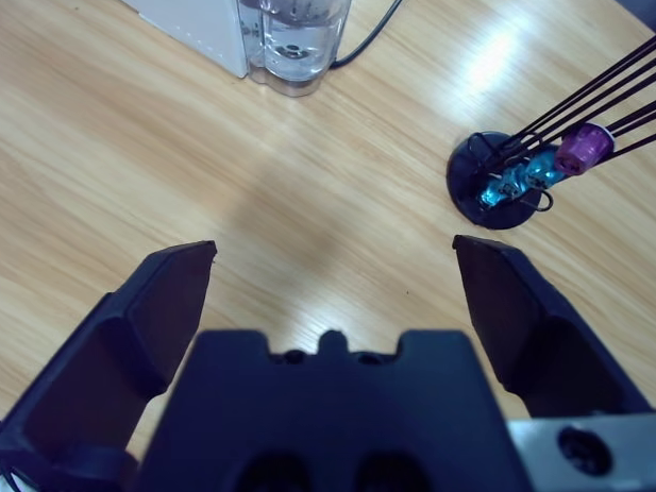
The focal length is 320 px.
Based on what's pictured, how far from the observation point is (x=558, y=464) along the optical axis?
0.136ft

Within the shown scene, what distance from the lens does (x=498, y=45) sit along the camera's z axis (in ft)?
1.258

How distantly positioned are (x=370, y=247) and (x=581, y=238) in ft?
0.827

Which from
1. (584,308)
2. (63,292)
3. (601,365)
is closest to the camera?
(601,365)

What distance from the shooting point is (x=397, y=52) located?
0.362 metres

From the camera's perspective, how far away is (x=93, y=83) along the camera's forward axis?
12.23 inches

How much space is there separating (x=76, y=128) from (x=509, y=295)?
0.381 m

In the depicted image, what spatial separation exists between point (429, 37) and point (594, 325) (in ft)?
1.246

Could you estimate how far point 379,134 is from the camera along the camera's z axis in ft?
1.130

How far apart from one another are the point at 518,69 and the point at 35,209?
534 millimetres

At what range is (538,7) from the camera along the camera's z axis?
401mm

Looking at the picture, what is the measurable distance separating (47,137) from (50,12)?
0.139 metres

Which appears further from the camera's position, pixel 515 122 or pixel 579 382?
pixel 515 122

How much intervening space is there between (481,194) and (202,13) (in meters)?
0.300

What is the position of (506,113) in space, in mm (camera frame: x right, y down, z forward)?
(208, -155, 371)

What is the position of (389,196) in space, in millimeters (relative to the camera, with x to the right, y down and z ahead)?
(65, -53, 336)

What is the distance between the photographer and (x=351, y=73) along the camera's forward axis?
1.151 ft

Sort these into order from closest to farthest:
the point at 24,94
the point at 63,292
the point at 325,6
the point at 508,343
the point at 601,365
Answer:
the point at 601,365 → the point at 508,343 → the point at 325,6 → the point at 63,292 → the point at 24,94

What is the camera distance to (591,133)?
0.703 feet

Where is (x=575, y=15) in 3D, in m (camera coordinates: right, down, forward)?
(0.327, -0.305, 0.409)

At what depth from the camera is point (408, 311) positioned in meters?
0.318

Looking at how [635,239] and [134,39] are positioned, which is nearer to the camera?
[134,39]

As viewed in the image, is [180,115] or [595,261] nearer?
[180,115]
